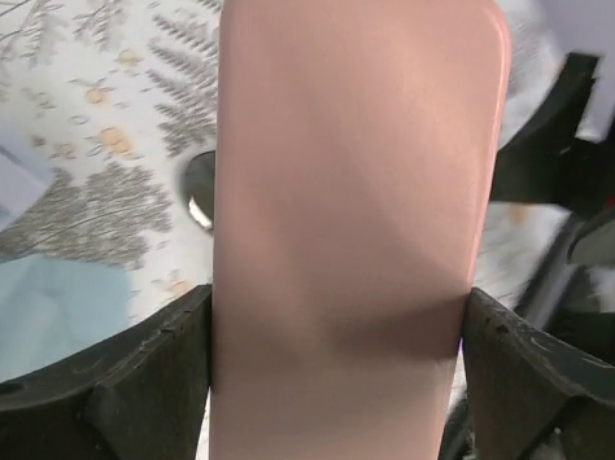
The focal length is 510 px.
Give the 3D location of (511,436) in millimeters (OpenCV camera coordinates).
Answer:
(41, 41, 97)

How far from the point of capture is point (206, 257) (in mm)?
317

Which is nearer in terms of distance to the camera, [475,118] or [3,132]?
[475,118]

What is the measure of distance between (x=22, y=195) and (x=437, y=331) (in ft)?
0.682

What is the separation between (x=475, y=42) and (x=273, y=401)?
10.7cm

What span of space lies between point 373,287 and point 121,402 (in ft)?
0.226

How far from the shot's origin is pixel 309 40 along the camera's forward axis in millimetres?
116

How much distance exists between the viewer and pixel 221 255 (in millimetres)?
129

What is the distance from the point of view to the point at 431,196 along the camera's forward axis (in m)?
0.128

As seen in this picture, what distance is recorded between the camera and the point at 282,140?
0.122m

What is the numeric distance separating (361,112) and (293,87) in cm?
1.7

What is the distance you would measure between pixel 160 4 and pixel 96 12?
0.041 meters

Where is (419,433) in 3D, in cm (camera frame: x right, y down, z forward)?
(3.3, 6.0, 14.7)

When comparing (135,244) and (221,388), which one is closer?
(221,388)

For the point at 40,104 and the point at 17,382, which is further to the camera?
the point at 40,104

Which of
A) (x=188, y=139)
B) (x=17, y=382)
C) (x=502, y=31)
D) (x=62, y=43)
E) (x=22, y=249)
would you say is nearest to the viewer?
(x=17, y=382)

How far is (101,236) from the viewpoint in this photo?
0.931 feet

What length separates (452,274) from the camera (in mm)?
134

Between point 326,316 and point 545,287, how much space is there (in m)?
0.463

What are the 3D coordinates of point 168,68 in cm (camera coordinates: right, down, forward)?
(-8.6, -10.1, 32.0)

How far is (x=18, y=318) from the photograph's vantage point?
0.256 metres

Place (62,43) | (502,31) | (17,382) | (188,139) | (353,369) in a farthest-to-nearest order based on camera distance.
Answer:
1. (188,139)
2. (62,43)
3. (353,369)
4. (502,31)
5. (17,382)

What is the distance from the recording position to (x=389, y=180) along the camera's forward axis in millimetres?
126
